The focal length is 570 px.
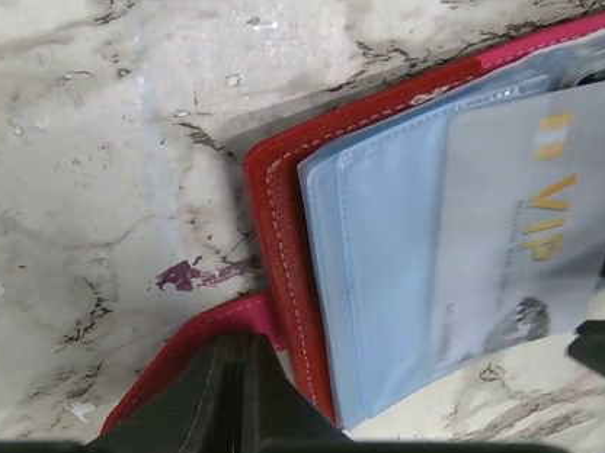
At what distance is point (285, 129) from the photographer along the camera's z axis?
0.121 m

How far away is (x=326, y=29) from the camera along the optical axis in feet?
0.381

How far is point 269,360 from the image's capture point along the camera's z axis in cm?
11.6

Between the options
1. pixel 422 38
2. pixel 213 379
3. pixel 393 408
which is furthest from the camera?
pixel 393 408

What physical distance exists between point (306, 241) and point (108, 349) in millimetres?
55

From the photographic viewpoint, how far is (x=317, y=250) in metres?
0.128

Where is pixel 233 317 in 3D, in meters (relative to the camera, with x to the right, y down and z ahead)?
(-0.017, 0.023, 0.142)

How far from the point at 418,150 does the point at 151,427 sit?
82 mm

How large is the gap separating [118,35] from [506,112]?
8.5 centimetres

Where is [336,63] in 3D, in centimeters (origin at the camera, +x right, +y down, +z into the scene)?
(0.7, -3.3, 12.1)

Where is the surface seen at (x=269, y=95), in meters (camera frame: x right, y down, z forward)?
(-0.007, -0.027, 0.118)

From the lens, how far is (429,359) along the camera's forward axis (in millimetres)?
171

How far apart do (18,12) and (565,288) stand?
160 millimetres

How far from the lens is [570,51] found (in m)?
0.136

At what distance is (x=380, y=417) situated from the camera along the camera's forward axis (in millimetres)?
201

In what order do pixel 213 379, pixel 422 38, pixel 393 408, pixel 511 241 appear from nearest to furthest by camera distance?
pixel 213 379
pixel 422 38
pixel 511 241
pixel 393 408

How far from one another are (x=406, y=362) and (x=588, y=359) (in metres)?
0.047

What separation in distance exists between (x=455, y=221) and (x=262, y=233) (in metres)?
0.050

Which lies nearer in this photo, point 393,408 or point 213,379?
point 213,379

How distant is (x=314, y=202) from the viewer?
121 millimetres

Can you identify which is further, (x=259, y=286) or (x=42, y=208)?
(x=259, y=286)

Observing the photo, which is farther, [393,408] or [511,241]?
[393,408]

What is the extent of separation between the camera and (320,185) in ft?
0.392
